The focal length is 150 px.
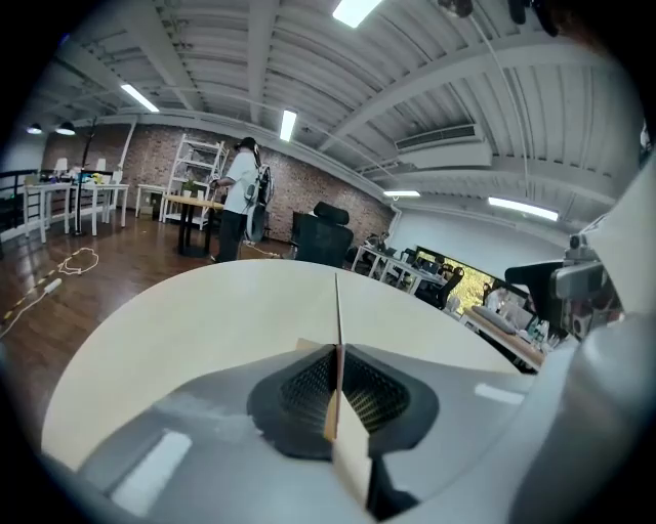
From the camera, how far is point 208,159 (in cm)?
251.0

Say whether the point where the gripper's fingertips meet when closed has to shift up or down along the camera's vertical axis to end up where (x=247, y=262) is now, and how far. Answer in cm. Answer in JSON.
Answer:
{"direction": "up", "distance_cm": 6.7}

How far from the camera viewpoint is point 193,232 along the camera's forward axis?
7.868 ft

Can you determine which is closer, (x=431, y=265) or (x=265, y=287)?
(x=265, y=287)

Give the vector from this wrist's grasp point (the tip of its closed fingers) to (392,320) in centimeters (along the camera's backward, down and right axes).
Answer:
(-28.9, 9.4, 15.3)

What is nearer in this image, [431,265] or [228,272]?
[228,272]

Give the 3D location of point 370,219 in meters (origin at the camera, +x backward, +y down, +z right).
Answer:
(-5.000, -1.610, 1.243)

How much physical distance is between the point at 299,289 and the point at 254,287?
0.364 ft

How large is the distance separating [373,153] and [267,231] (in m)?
3.231

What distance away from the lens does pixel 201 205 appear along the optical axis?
136.8cm

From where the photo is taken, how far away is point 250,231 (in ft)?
4.948

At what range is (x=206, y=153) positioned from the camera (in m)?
2.428

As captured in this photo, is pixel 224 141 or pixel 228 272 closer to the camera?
pixel 228 272

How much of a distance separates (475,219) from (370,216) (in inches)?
120.89

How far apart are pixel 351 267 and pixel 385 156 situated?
2.893 metres

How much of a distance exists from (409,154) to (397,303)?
109.30 inches

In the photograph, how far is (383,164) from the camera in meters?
2.998

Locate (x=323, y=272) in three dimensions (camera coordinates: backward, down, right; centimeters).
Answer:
(-52.7, 1.9, -3.4)

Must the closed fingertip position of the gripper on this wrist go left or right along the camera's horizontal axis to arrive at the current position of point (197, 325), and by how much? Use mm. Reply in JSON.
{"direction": "left", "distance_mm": 207}

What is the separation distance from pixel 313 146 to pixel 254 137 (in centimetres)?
144.7

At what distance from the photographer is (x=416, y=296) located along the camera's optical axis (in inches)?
93.11

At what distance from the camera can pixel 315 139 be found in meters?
3.012

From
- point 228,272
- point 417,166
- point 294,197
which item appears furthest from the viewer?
point 294,197

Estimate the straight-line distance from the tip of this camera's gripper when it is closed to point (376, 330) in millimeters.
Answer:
262

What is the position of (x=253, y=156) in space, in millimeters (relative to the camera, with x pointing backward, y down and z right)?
(-1282, -1143, -815)

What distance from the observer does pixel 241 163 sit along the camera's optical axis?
1.225m

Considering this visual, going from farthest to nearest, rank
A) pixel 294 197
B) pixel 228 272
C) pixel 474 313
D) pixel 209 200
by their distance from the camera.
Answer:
pixel 294 197, pixel 209 200, pixel 474 313, pixel 228 272
